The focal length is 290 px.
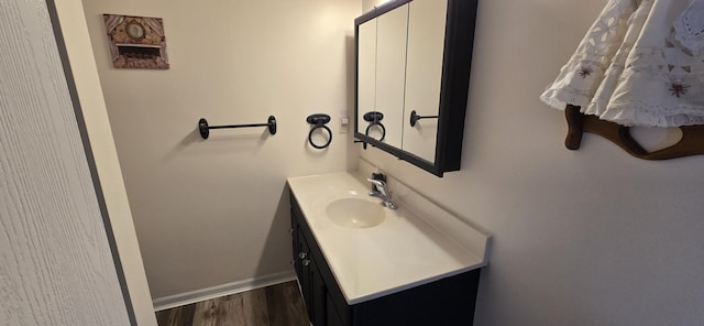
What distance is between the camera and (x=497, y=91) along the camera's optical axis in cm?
95

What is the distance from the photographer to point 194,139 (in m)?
1.70

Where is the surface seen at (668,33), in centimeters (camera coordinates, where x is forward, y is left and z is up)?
(50, -53, 22)

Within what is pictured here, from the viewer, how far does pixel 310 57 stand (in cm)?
179

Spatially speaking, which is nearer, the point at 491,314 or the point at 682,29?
the point at 682,29

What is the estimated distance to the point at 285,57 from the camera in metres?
1.74

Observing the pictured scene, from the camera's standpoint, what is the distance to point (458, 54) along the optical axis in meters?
1.02

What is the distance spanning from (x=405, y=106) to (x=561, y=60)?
71 centimetres

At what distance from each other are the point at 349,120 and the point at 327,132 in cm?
17

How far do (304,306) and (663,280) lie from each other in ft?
5.86

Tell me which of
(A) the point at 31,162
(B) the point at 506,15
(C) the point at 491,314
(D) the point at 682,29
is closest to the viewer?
(A) the point at 31,162

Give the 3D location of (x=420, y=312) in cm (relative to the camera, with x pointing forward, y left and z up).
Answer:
(103, -24, -52)

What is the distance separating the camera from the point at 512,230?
0.96 meters

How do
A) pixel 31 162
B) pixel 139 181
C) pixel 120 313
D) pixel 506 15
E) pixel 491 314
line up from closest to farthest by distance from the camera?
pixel 31 162, pixel 120 313, pixel 506 15, pixel 491 314, pixel 139 181

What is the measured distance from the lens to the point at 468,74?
1052 mm

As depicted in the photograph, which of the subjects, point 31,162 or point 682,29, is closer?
point 31,162

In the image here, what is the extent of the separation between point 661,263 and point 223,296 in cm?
220

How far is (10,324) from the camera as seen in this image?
30 cm

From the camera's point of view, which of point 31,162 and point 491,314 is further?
point 491,314

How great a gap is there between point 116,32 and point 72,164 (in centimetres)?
135

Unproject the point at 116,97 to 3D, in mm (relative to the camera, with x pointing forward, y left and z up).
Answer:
(1520, 1217, 337)

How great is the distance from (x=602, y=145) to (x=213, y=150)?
1766 mm

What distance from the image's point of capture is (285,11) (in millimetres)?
1681
